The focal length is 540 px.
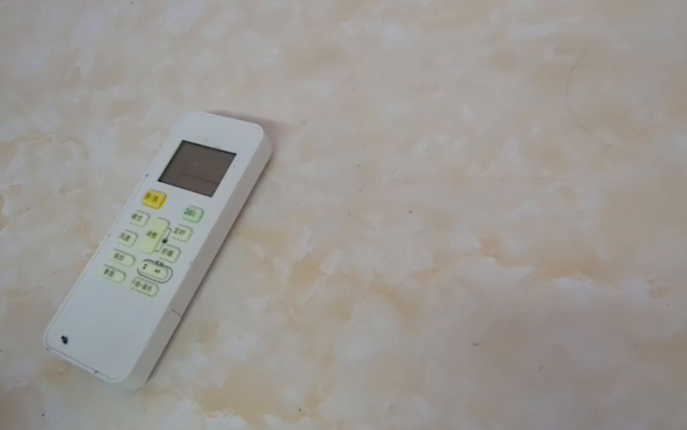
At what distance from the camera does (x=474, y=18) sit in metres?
0.293

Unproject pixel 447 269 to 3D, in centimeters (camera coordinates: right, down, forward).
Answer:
(4.4, 2.2, 22.3)

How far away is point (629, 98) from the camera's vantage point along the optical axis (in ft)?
0.790

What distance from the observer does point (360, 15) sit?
321 millimetres

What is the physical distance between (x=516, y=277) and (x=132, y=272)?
0.556ft

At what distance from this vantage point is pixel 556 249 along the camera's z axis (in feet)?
0.702

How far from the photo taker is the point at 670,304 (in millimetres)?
191

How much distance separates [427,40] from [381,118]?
5.2 cm

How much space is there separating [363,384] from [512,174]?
0.354ft

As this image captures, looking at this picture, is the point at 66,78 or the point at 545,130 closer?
the point at 545,130

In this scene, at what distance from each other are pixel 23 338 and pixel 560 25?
305 millimetres

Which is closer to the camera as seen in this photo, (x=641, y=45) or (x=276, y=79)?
(x=641, y=45)

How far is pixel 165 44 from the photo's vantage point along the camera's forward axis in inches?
14.19

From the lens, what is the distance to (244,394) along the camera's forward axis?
0.220 metres

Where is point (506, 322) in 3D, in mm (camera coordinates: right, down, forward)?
(63, 39, 205)

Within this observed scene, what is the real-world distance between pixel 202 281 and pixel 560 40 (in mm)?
206

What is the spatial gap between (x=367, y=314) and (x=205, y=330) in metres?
0.075

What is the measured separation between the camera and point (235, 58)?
0.333m

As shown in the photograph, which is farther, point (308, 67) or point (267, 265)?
point (308, 67)

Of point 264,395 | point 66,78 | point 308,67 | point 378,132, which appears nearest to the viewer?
point 264,395

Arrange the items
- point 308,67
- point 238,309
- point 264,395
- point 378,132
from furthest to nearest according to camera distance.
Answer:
point 308,67
point 378,132
point 238,309
point 264,395

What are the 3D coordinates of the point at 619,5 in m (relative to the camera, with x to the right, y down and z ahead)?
(0.137, -0.096, 0.270)

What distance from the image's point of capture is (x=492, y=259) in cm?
22.0
